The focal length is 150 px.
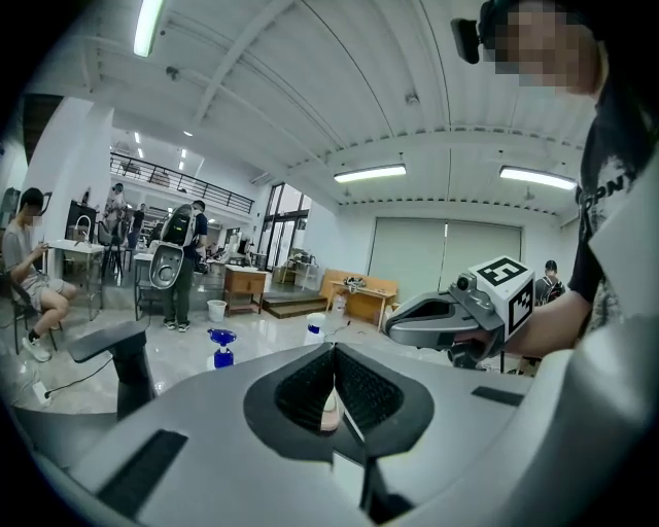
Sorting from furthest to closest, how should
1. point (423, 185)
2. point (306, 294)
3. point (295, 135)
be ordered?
point (306, 294)
point (423, 185)
point (295, 135)

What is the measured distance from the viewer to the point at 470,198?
2.360 m

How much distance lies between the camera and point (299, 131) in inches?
71.03

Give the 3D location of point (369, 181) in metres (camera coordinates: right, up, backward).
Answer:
(0.743, 1.735, -2.906)

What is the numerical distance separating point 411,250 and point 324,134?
294.5 centimetres

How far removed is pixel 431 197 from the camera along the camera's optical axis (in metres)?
2.843

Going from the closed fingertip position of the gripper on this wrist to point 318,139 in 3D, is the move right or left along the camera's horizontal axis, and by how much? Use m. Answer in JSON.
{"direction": "left", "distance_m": 0.218}

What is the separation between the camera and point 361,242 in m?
4.019

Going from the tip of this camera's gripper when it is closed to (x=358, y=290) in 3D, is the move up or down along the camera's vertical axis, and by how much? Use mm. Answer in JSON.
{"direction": "down", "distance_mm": 440}

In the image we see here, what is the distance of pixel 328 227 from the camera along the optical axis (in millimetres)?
4604

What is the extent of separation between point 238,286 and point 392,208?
3.711 m

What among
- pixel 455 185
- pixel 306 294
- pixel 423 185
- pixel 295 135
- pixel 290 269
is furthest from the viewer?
pixel 290 269

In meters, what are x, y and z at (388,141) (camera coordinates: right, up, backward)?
(0.751, 1.682, -1.693)

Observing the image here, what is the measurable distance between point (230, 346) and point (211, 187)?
7120 mm

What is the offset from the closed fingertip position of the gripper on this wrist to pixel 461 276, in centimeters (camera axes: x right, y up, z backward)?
(17.4, 3.9, -7.2)

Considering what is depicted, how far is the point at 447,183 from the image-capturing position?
2.216 metres

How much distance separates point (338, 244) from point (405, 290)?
2.171m

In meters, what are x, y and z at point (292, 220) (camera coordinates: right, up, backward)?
(-1.549, 1.780, -5.827)

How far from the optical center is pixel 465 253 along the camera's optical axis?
274.1 centimetres

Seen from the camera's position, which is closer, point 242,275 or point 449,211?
point 242,275

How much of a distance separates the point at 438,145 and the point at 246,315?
3.666 metres

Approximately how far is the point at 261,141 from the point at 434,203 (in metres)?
3.667

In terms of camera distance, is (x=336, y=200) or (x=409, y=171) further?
(x=336, y=200)

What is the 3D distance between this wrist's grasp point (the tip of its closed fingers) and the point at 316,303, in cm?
367.0

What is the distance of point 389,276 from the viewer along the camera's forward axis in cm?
364.2

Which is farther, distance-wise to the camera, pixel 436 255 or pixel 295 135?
pixel 436 255

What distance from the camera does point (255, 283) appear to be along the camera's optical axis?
7.815 feet
